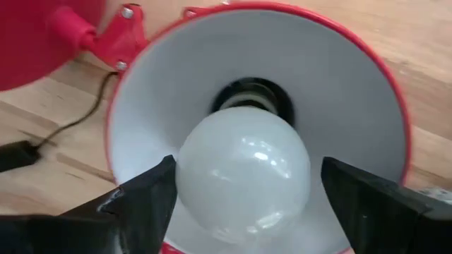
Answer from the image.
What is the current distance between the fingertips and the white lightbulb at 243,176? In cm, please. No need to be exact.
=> around 2cm
